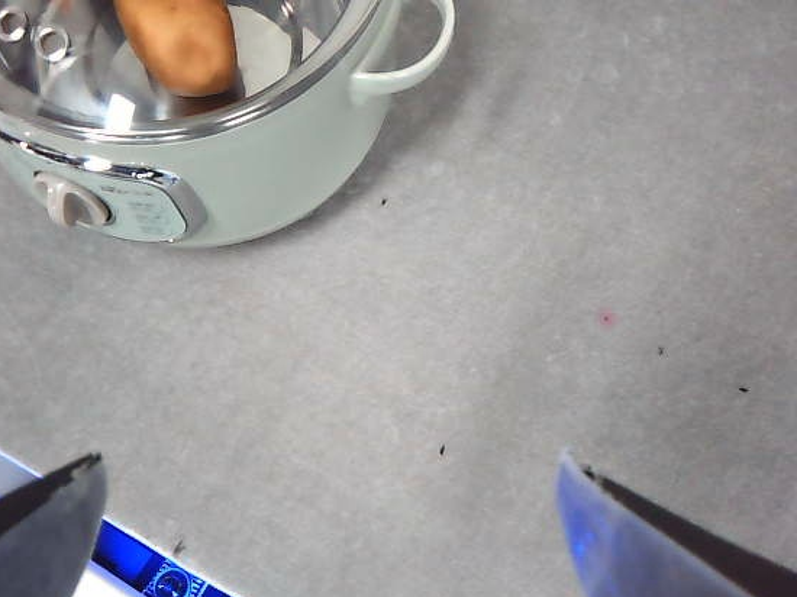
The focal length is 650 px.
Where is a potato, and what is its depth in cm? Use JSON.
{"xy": [177, 41], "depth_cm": 33.5}
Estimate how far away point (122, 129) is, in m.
0.293
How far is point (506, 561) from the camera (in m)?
0.377
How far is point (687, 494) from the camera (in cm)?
38.6
